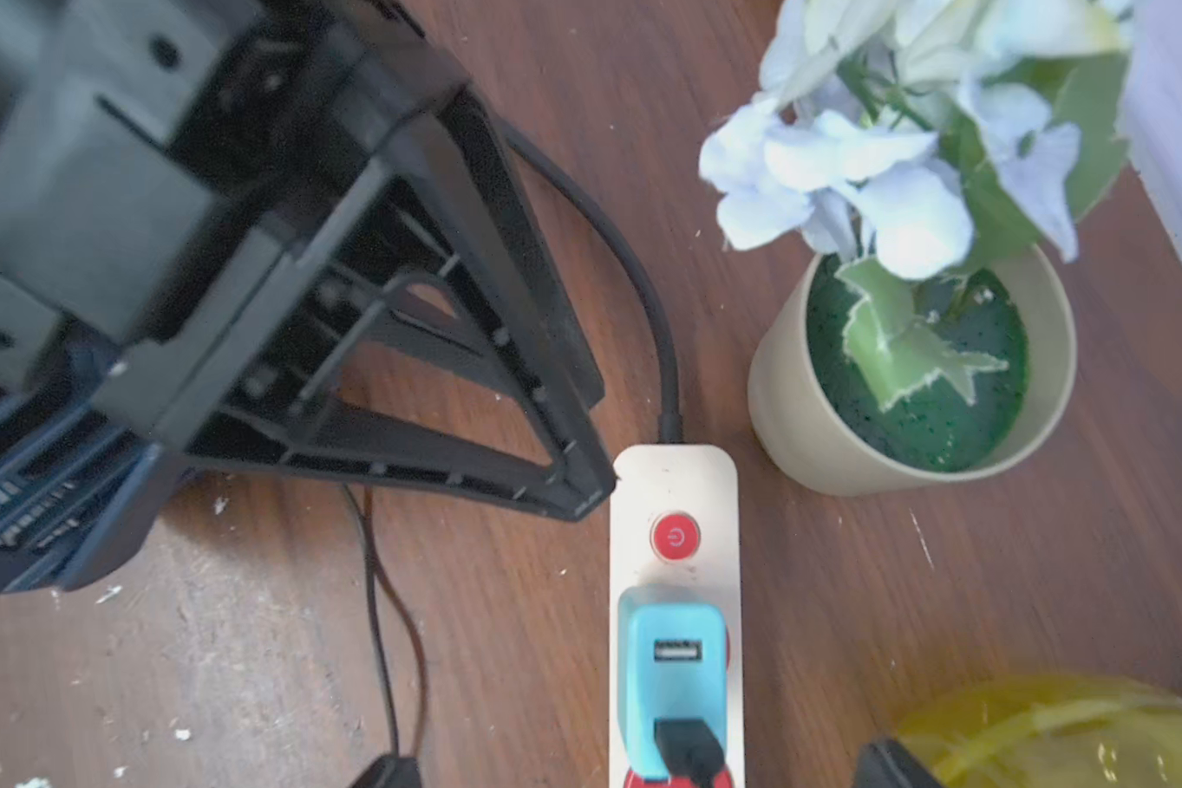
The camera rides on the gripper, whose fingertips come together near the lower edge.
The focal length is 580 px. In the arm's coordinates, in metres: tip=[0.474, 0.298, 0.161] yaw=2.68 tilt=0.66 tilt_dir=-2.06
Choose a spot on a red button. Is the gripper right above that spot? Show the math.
Red button: at (675, 537)
Spot straight below the gripper: (606, 661)
Gap right in the picture ≈ 0.024 m
Gap up in the picture ≈ 0.042 m
Picture right, in the arm's axes = (cos(yaw), sin(yaw)) = (cos(2.68), sin(2.68)) = (-0.895, 0.445)
Picture up, in the arm's axes = (-sin(yaw), cos(yaw)) = (-0.445, -0.895)
Move = gap right * picture right + gap up * picture up = 0.024 * (-0.895, 0.445) + 0.042 * (-0.445, -0.895) = (-0.040, -0.027) m
Goal = tip + move = (0.474, 0.298) + (-0.040, -0.027) = (0.434, 0.271) m
Length of the move = sqrt((-0.040)^2 + (-0.027)^2) = 0.048 m
Lined up (within 0.02 m)? 0.048 >= 0.02, so no
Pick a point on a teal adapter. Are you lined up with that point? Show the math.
Teal adapter: at (669, 673)
Spot straight below the gripper: (606, 661)
Gap right in the picture ≈ 0.018 m
Gap up in the picture ≈ 0.004 m
Picture right, in the arm's axes = (cos(yaw), sin(yaw)) = (cos(2.68), sin(2.68)) = (-0.895, 0.445)
Picture up, in the arm's axes = (-sin(yaw), cos(yaw)) = (-0.445, -0.895)
Move = gap right * picture right + gap up * picture up = 0.018 * (-0.895, 0.445) + 0.004 * (-0.445, -0.895) = (-0.018, 0.004) m
Goal = tip + move = (0.474, 0.298) + (-0.018, 0.004) = (0.456, 0.302) m
Length of the move = sqrt((-0.018)^2 + 0.004^2) = 0.018 m
Lined up (within 0.02 m)? 0.018 < 0.02, so yes
